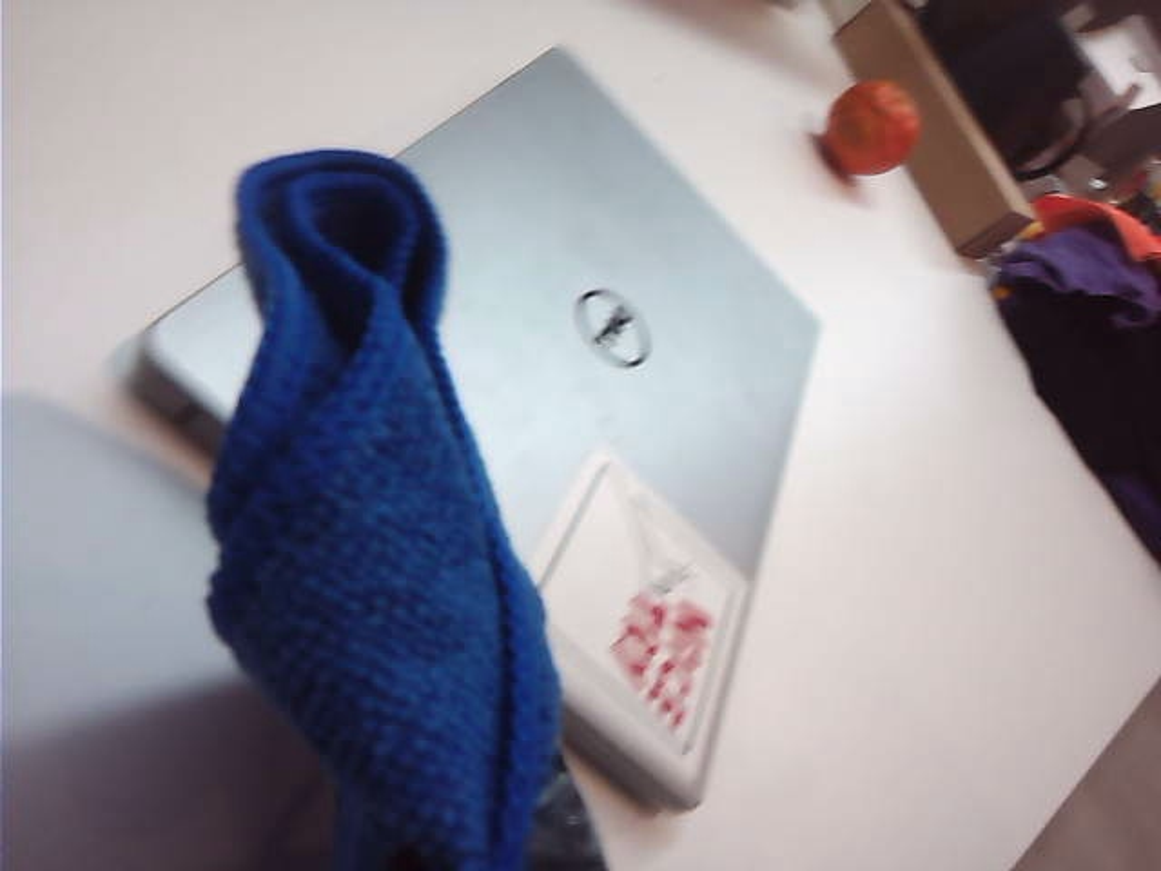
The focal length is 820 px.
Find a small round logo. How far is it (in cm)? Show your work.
Pixel: (610, 325)
Opposite edges: (581, 296), (645, 360)
Size in the image = sqrt((645 - 581)**2 + (360 - 296)**2) = 91 px
Actual size ~ 4.1 cm
Distance = focal length * actual size / size in the image = 820 * 4.1 / 91 = 36.9 cm
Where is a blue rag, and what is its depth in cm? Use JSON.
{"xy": [376, 603], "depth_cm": 9.6}
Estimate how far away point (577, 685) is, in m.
0.27
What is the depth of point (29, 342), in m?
0.23
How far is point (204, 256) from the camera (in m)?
0.28
